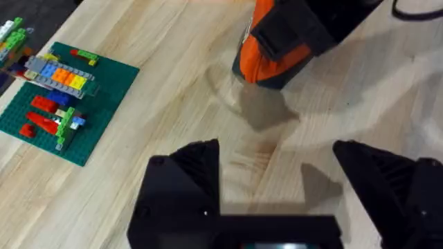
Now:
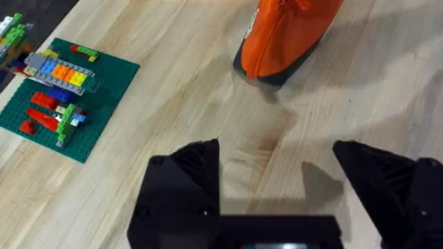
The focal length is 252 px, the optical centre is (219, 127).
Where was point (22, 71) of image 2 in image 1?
[22, 75]
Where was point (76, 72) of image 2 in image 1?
[76, 76]
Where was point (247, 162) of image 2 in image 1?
[246, 165]
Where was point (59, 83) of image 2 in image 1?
[59, 86]
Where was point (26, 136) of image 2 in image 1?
[26, 139]
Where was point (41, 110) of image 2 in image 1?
[40, 113]
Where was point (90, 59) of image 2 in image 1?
[90, 63]
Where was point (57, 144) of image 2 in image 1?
[57, 147]
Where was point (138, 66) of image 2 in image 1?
[138, 69]
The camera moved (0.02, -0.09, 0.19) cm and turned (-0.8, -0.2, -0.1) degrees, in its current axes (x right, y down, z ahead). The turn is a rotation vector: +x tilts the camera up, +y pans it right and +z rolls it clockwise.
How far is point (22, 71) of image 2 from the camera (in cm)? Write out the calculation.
In image 1: (22, 75)
Lens distortion: small
Corrected for the turn = (22, 75) rotated by (0.8, 0.2, 0.1) degrees = (23, 71)
Parallax in x = 23 − 22 = 1 px, too small to triangulate
Depth ≈ 31.6 cm
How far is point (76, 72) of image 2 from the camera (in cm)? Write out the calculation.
In image 1: (76, 76)
Lens distortion: small
Corrected for the turn = (76, 76) rotated by (0.8, 0.2, 0.1) degrees = (77, 72)
Parallax in x = 77 − 76 = 1 px, too small to triangulate
Depth ≈ 30.2 cm
